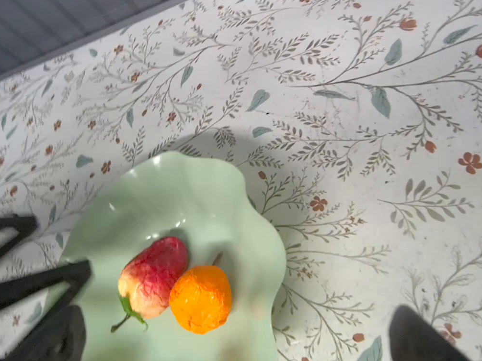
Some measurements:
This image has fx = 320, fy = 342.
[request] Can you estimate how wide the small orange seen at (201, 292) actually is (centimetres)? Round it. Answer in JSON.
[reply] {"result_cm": 5}
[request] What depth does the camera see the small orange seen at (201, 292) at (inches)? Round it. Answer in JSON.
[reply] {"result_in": 10}
